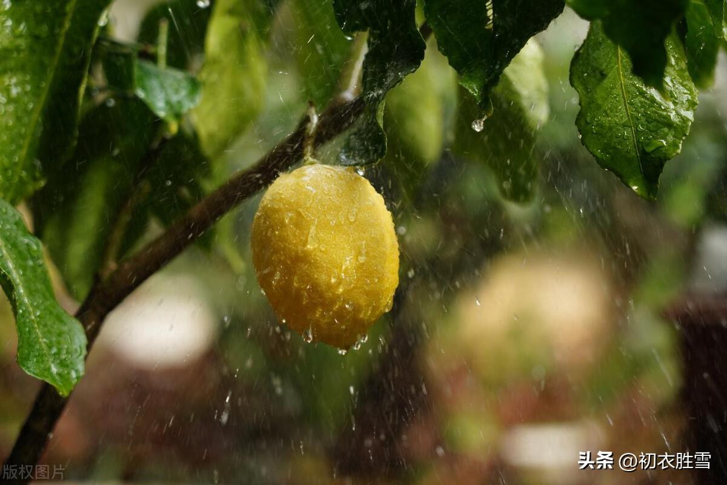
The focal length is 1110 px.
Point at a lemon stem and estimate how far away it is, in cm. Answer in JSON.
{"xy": [309, 134], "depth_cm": 46.5}
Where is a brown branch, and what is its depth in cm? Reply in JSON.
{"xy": [172, 248], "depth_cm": 46.5}
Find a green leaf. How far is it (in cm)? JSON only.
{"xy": [91, 189], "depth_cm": 54.1}
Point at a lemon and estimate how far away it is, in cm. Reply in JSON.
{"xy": [325, 254], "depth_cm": 43.9}
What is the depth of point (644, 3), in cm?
32.7
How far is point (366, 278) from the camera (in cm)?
44.3
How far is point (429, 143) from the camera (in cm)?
54.1
